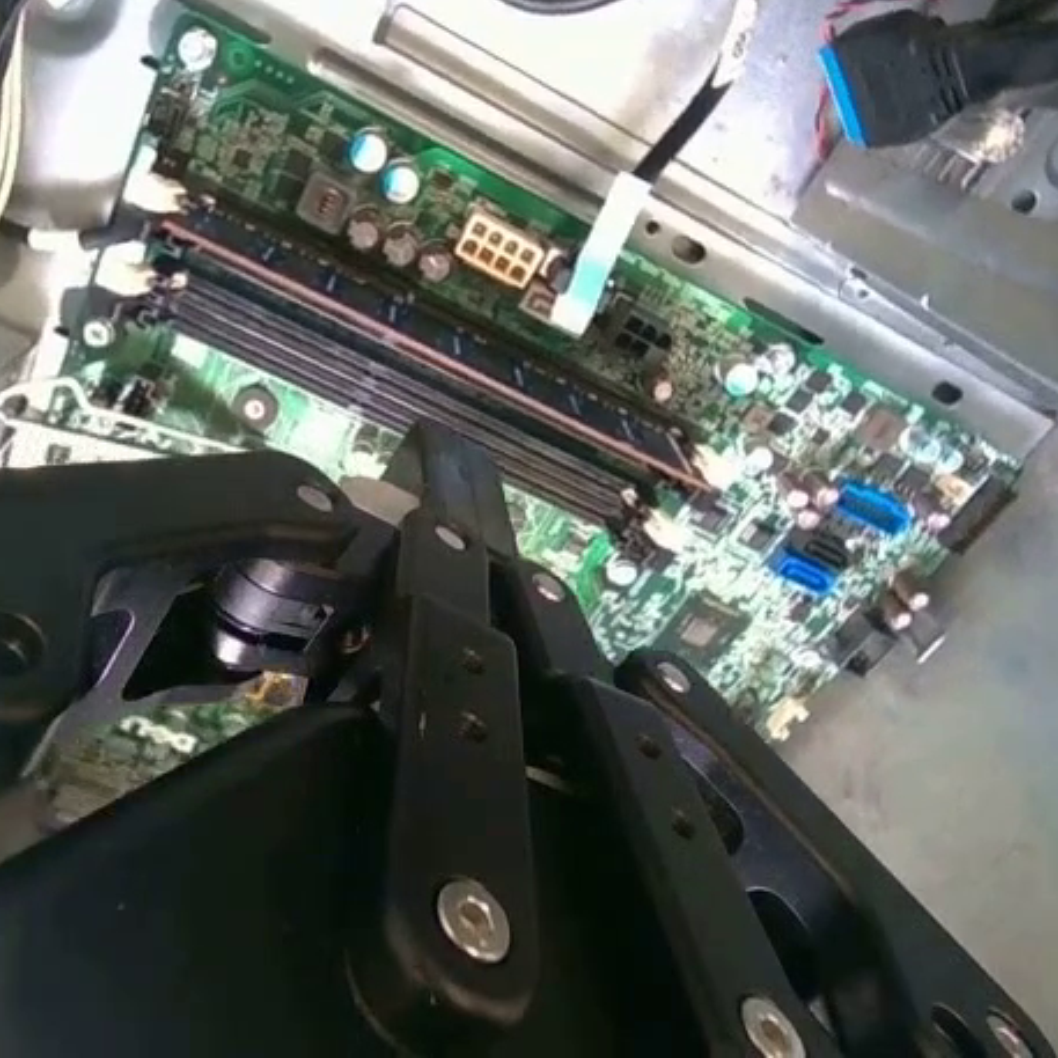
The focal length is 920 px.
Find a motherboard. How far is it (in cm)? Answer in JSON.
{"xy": [327, 283], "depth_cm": 20.0}
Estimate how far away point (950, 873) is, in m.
0.226
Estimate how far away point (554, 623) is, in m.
0.117
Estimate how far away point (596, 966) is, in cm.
7.2
